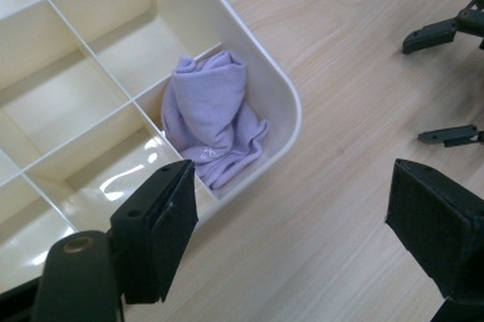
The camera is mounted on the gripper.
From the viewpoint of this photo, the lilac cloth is 6.1 in away.
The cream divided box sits 5.3 in from the camera.
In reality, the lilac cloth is 2.0 in wide.
